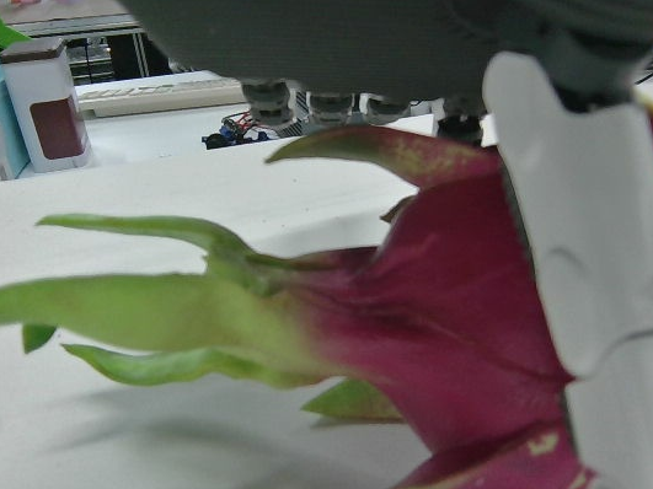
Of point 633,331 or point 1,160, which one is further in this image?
point 1,160

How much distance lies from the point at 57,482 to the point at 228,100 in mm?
739

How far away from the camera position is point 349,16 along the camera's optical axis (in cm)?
7.8

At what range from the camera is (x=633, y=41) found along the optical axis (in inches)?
2.64

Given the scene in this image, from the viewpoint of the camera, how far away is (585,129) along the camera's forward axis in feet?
0.22

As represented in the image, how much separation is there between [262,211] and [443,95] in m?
0.26

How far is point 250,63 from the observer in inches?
3.49

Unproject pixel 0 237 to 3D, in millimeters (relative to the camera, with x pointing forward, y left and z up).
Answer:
(337, 192, 4)

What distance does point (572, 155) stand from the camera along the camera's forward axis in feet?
0.23

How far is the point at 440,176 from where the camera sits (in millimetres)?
116

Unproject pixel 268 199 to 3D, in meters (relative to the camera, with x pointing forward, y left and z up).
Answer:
(0.360, 0.037, 0.029)

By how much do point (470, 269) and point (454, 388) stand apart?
0.98 inches

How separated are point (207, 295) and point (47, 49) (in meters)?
0.61

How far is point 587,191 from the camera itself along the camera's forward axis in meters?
0.07

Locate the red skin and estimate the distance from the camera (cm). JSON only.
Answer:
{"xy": [453, 322], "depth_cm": 11.3}

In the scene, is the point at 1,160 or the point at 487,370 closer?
the point at 487,370

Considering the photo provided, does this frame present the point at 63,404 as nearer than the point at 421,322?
No

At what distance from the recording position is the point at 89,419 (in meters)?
0.21
